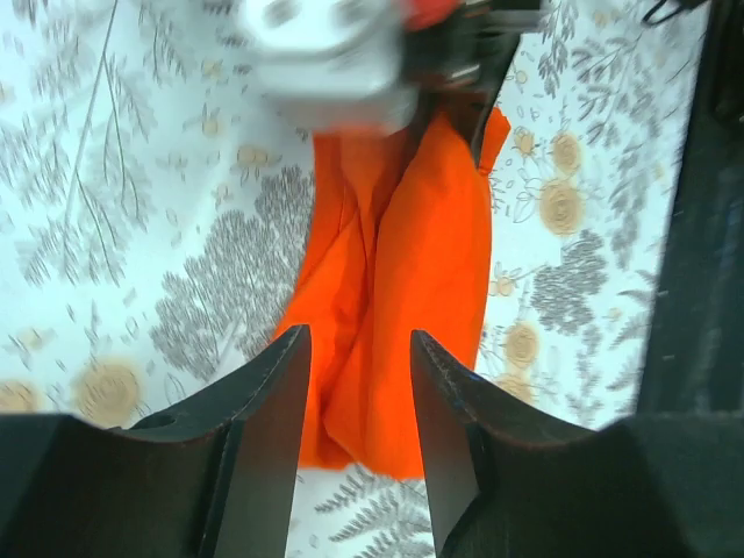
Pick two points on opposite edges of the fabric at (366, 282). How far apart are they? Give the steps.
Physical size ≈ 10.3 cm
Endpoints: (300, 274), (486, 299)
Size in pixels = √((486 − 300)² + (299 − 274)²) = 188 px
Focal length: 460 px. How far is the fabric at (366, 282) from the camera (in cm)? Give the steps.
Depth = focal length × physical size ÷ size in pixels = 460 × 10.3 ÷ 188 = 25.2 cm
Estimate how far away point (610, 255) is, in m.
0.346
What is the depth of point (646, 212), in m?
0.363
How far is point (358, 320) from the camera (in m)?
0.254
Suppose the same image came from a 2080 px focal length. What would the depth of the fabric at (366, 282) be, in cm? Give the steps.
Depth = focal length × physical size ÷ size in pixels = 2080 × 10.3 ÷ 188 = 114.0 cm
